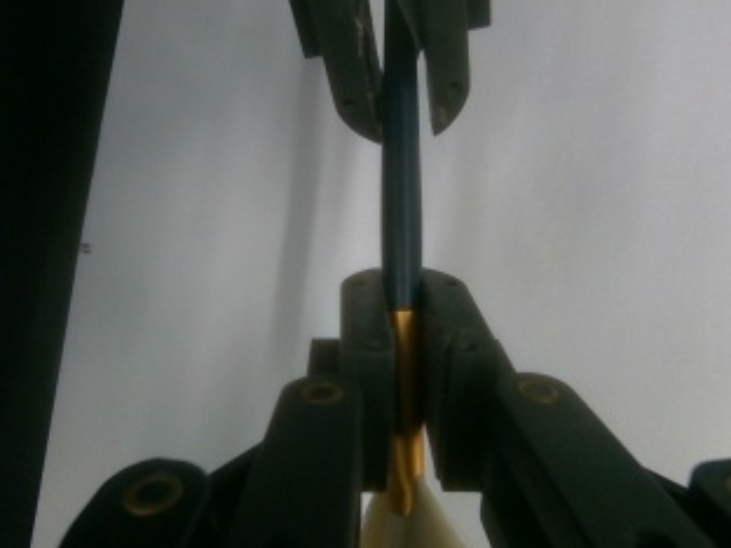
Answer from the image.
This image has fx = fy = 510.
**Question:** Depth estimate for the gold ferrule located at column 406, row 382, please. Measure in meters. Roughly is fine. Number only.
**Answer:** 0.09

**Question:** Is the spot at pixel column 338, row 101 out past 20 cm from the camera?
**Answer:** no

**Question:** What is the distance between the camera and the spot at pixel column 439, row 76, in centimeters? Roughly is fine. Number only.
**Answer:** 9

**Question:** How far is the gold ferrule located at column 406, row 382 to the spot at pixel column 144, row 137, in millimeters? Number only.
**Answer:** 110

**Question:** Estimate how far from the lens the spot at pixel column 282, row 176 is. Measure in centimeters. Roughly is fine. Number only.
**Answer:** 15

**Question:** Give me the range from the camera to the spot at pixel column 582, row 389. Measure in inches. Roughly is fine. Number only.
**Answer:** 7

